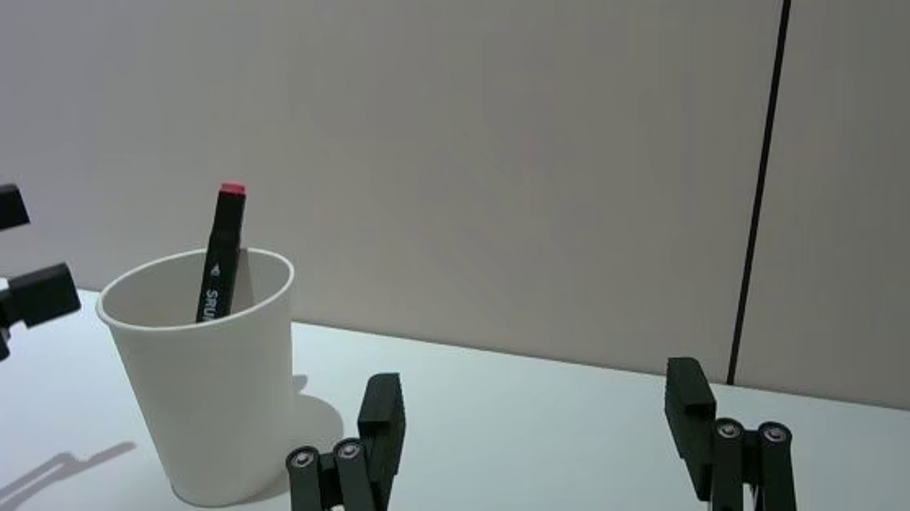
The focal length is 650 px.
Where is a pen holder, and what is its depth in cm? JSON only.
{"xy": [205, 405], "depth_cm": 30.2}
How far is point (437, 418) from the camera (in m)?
0.398
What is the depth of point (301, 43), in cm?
41.6
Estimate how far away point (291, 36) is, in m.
0.415
